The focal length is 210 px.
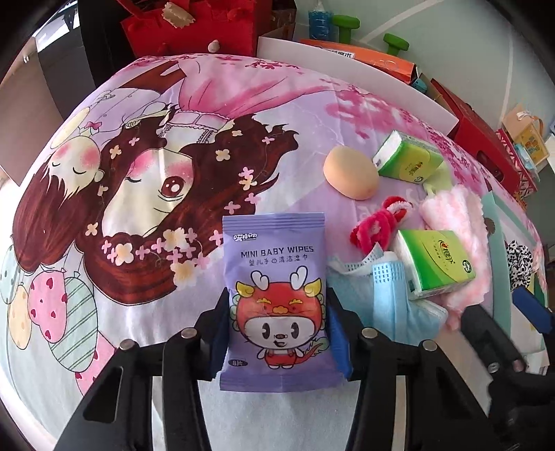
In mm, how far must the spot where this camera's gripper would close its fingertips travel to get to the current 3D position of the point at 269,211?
56

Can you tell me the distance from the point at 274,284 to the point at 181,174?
110 millimetres

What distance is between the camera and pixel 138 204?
13.4 cm

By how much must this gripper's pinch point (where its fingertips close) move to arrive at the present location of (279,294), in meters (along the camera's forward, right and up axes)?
(-0.028, 0.001, 0.007)

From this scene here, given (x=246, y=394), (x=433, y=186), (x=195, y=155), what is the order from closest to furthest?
(x=246, y=394), (x=195, y=155), (x=433, y=186)

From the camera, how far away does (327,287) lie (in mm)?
112

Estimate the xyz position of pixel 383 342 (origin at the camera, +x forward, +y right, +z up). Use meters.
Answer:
(0.069, 0.042, -0.041)

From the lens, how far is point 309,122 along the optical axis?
194 millimetres

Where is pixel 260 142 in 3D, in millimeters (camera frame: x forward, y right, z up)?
(171, -14, 84)

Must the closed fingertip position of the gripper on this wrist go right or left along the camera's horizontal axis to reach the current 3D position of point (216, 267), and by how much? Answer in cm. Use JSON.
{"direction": "left", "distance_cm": 3.6}

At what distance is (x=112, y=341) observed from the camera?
0.316ft

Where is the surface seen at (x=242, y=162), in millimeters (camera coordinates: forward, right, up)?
(159, -27, 60)

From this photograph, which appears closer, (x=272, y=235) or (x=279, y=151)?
(x=272, y=235)

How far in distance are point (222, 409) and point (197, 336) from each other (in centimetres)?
6.4

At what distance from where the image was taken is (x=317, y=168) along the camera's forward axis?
167mm

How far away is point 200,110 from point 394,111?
10.97 inches

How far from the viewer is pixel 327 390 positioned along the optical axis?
10.4cm

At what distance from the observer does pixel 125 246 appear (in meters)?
0.121

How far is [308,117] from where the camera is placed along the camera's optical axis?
198 millimetres

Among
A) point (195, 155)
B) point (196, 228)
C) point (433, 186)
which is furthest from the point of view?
point (433, 186)

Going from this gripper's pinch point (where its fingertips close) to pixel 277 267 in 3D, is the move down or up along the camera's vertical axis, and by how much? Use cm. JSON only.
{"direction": "up", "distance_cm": 2.0}

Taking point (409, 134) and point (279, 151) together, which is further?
point (409, 134)

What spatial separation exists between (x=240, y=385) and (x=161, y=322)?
0.194ft

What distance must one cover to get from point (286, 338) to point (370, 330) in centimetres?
4.0

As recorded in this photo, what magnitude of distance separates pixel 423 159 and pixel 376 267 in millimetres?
128

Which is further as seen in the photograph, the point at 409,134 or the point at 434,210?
the point at 409,134

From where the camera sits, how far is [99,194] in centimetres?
13.0
